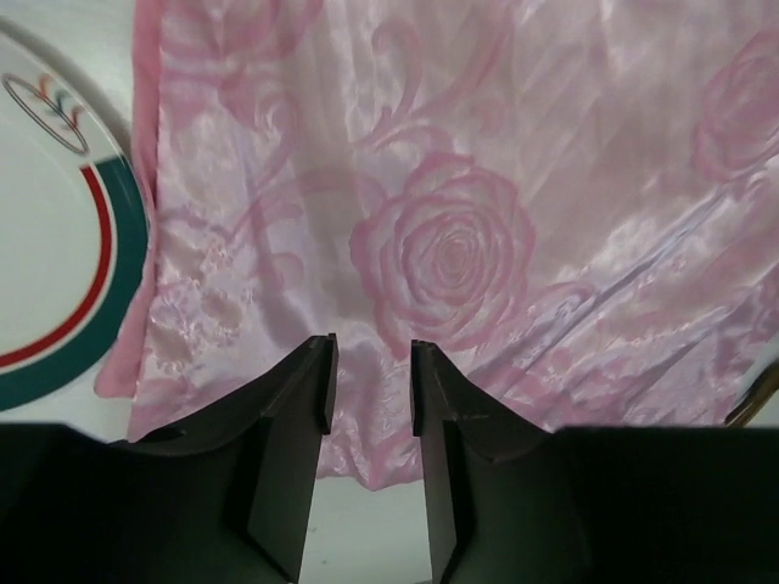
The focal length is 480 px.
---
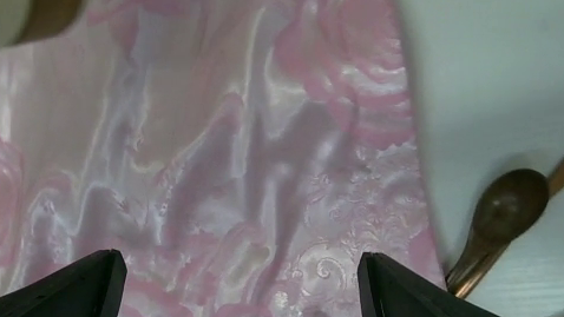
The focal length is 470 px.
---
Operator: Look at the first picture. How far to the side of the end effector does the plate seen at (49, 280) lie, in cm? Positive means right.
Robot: -17.4
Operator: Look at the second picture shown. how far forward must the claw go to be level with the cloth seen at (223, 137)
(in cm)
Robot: 14.1
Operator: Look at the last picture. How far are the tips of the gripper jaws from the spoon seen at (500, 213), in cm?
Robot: 18.9
